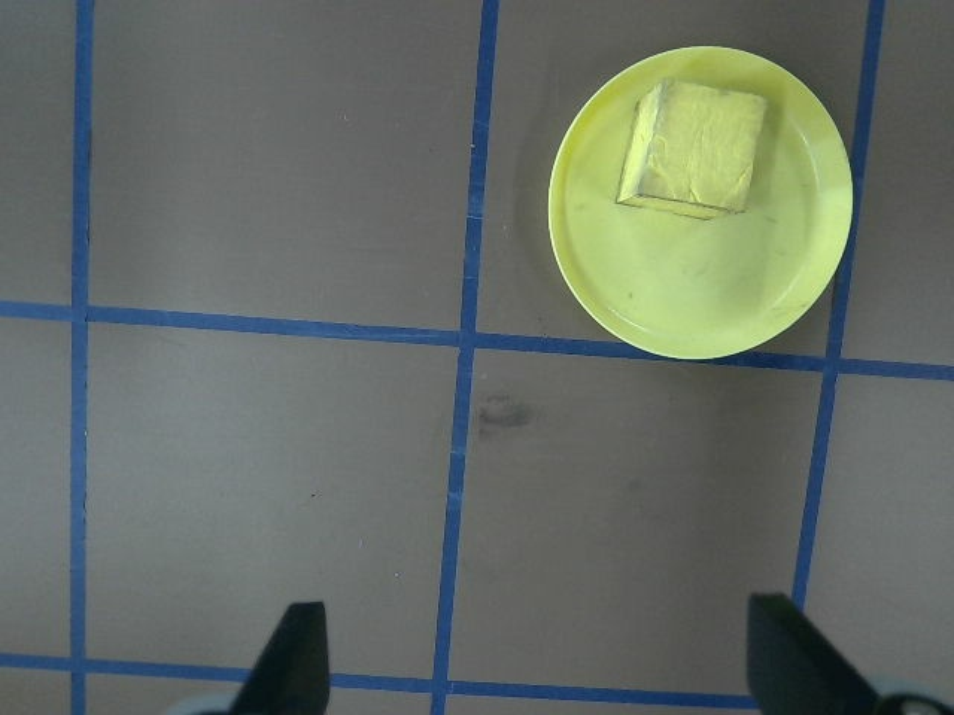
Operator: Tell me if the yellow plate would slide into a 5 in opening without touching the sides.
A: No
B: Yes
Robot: A
